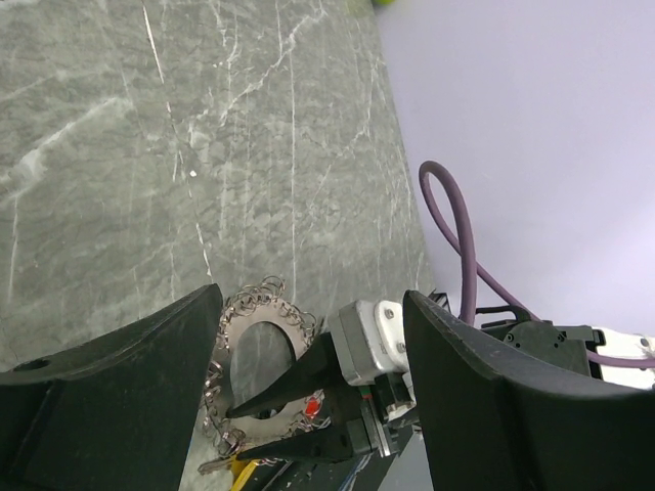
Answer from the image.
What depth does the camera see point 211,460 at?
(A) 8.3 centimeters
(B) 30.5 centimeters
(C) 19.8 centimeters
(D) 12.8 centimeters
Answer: (B) 30.5 centimeters
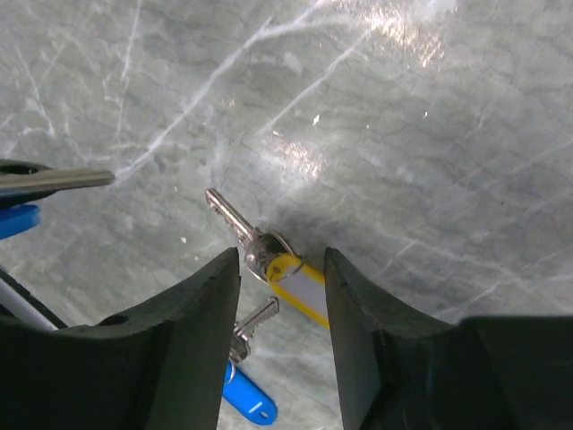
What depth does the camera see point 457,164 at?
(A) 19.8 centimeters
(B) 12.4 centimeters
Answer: (B) 12.4 centimeters
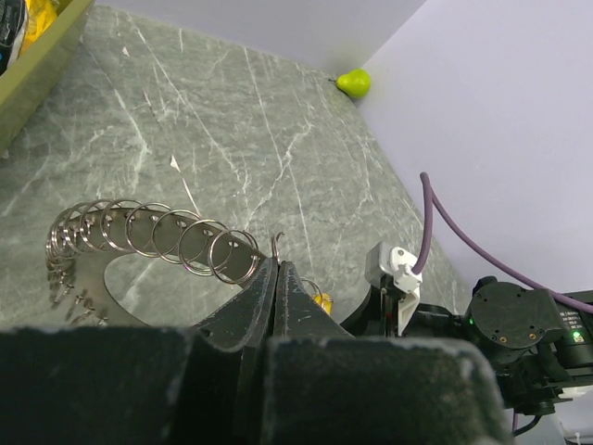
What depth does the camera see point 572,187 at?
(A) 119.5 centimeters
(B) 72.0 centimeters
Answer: (B) 72.0 centimeters
